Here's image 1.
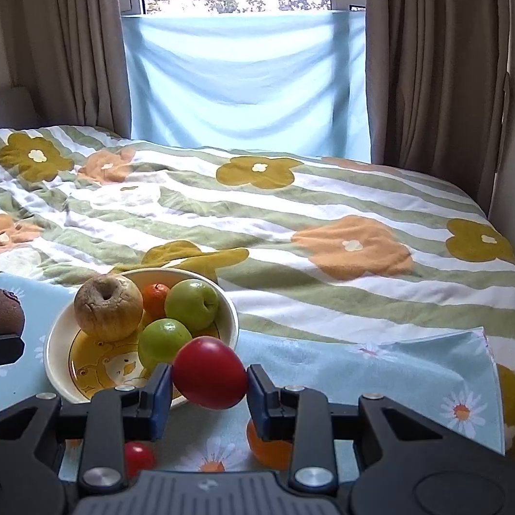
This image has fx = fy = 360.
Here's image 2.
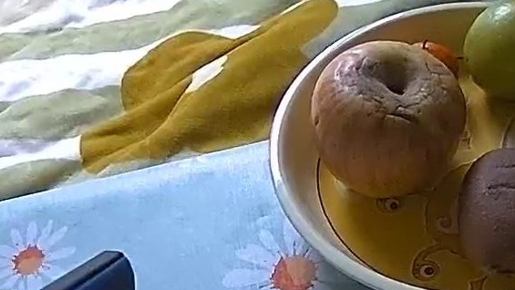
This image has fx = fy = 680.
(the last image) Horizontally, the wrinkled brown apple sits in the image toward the right.
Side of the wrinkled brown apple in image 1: left.
